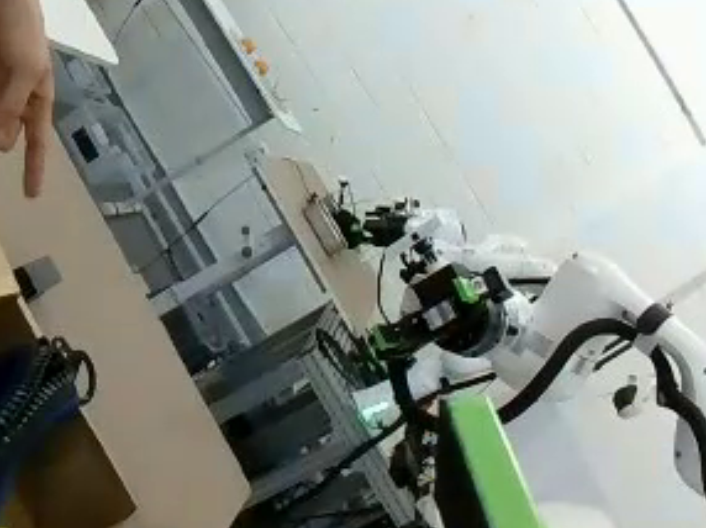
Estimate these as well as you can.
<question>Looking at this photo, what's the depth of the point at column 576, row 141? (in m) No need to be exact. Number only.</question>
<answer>4.2</answer>
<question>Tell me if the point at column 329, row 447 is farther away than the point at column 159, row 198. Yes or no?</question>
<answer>No</answer>
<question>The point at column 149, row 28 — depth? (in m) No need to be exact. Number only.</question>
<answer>4.1</answer>
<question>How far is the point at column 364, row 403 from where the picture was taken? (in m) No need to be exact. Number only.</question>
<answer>2.6</answer>
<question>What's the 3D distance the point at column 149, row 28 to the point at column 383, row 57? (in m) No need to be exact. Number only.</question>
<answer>1.1</answer>
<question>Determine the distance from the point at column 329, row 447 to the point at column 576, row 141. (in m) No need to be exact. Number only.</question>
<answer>2.3</answer>
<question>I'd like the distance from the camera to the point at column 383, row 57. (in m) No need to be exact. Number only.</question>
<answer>4.2</answer>
